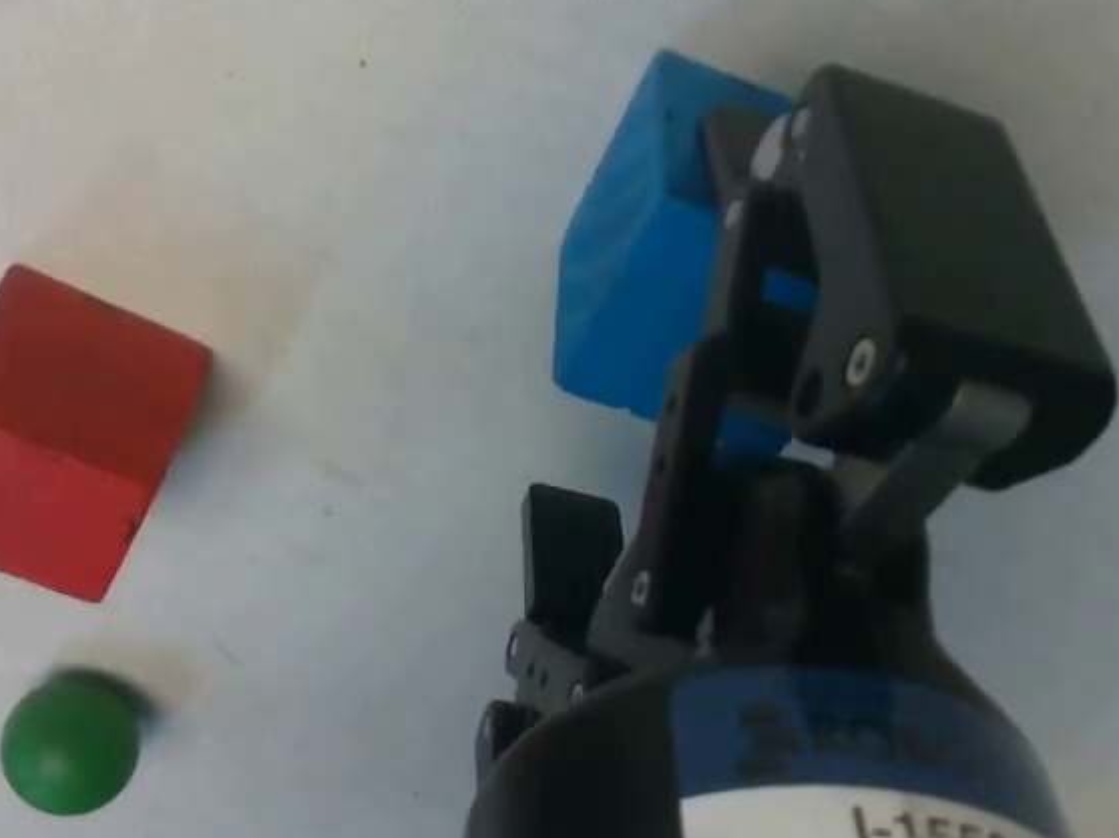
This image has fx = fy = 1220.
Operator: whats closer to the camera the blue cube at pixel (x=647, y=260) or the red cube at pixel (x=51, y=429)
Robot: Looking at the blue cube at pixel (x=647, y=260) and the red cube at pixel (x=51, y=429), what sits nearer the lens is the blue cube.
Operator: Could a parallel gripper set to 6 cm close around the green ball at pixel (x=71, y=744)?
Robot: yes
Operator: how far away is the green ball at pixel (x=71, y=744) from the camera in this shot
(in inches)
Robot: Looking through the camera, the green ball at pixel (x=71, y=744) is about 15.1 in away.
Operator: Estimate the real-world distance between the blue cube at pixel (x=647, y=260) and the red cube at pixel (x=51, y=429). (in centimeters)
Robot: As the crow flies, the blue cube at pixel (x=647, y=260) to the red cube at pixel (x=51, y=429) is 13.5 cm.
